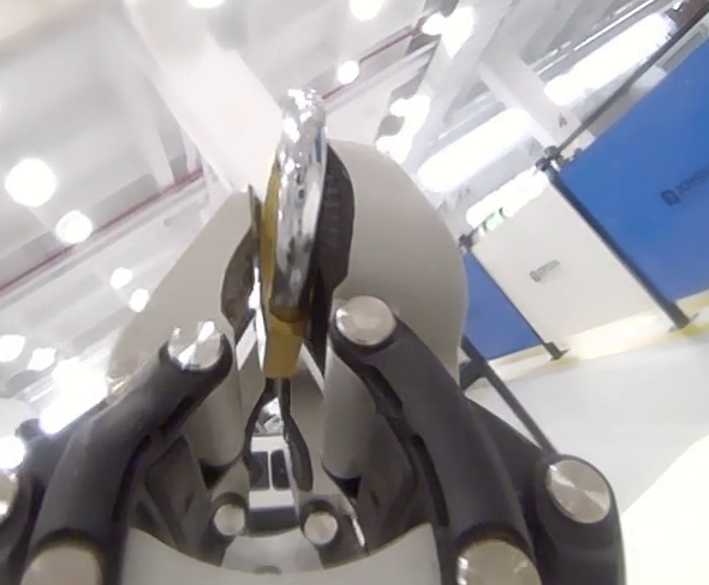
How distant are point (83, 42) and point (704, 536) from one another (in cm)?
326.8

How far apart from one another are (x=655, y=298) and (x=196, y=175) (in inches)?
136.63

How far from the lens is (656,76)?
8.957 feet

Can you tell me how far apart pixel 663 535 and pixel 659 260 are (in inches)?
126.32

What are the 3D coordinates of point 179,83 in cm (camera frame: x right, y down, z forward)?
(-79.6, -92.5, 244.0)

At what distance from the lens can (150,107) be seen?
3.653 metres

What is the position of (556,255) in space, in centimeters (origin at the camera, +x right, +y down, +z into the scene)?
(130.6, -24.1, 393.0)

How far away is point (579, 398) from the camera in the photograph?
372.6 centimetres

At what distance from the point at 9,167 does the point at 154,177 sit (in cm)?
124.4

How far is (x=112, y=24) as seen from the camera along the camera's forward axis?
2.736 meters

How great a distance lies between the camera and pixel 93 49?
2.916 metres

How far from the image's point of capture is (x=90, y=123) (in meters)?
3.439

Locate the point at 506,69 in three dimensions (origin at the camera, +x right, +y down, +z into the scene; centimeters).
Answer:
(139.9, -205.4, 526.8)

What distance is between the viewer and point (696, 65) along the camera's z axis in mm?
2456

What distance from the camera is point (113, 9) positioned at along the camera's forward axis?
260.5 centimetres

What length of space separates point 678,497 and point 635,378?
295.2cm

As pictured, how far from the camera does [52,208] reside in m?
3.982
